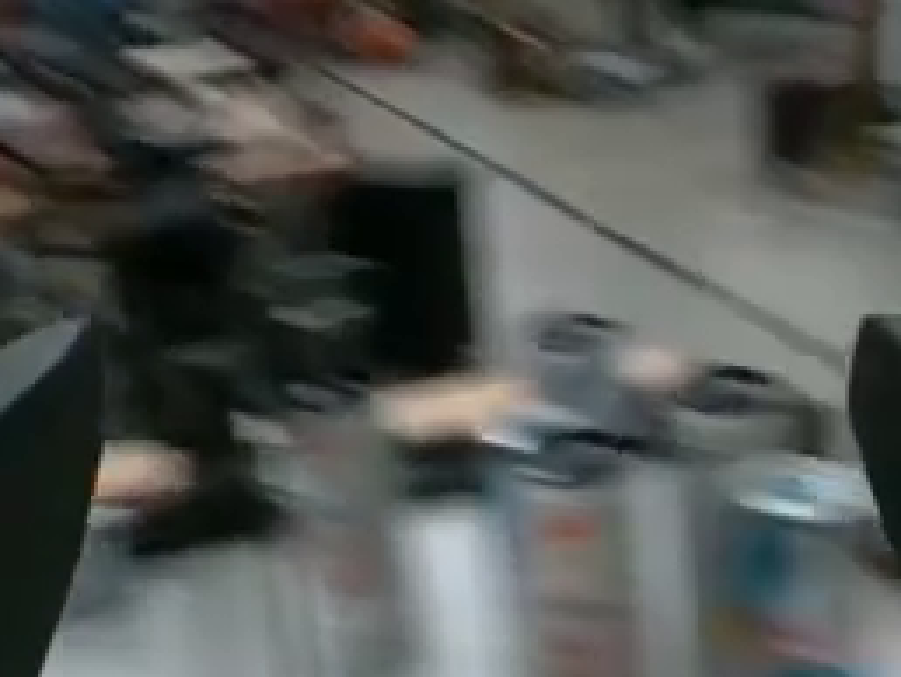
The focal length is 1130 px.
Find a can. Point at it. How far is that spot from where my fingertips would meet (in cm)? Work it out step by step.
Where the fingertips would meet: pixel (474, 386), depth ≈ 10.9 cm
Can: pixel (584, 636), depth ≈ 47.7 cm
Ahead = object depth − fingertip depth = 47.7 − 10.9 = 36.8 cm
Right of the fingertips ≈ 8.3 cm
Down from the fingertips ≈ 16.9 cm
Straight-line distance = √(ahead² + right² + down²) = √(36.8² + 8.3² + 16.9²) = 41.3 cm
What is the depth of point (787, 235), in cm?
362.5
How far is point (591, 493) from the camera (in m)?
0.46
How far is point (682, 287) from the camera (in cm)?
323.4
